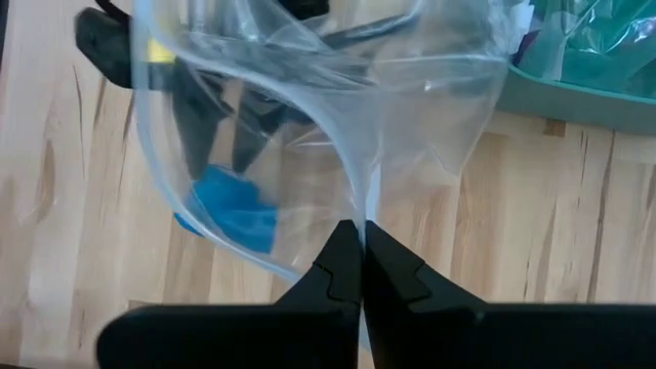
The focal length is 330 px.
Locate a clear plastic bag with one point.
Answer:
(308, 114)

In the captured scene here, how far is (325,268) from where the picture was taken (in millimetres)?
71

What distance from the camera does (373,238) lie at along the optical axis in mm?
89

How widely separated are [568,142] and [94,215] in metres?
0.446

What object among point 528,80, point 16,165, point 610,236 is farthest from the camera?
point 16,165

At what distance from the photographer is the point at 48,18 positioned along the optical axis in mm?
325

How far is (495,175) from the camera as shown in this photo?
0.973 ft

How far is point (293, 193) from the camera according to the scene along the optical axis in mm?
309

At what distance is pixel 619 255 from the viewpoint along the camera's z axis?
287mm

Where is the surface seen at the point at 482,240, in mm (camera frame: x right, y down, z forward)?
(139, 51, 294)

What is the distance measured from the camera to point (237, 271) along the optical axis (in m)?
0.309

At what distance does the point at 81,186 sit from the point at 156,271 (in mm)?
111

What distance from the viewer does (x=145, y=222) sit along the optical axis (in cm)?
31.6

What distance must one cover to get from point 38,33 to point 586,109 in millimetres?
484

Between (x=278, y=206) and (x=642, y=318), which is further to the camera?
(x=278, y=206)

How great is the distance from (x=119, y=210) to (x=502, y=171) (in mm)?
360

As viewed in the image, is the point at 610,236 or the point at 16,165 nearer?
the point at 610,236

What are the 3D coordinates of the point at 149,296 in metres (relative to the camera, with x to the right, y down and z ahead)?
(-0.167, 0.107, 0.311)
